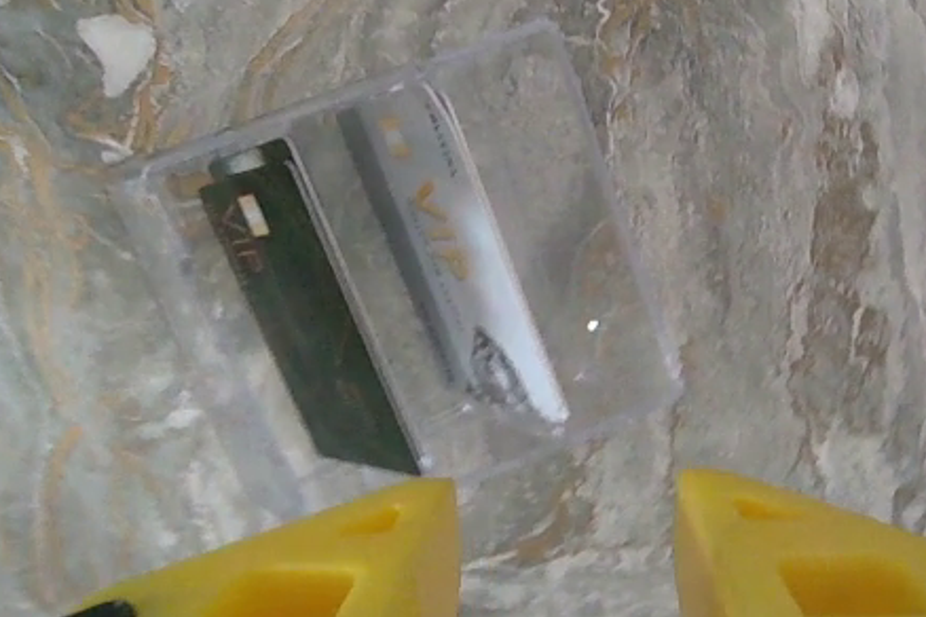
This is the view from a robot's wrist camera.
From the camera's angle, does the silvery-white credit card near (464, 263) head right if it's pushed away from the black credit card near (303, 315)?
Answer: yes
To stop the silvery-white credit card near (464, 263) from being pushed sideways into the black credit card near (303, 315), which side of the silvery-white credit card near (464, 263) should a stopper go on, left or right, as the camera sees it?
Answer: left
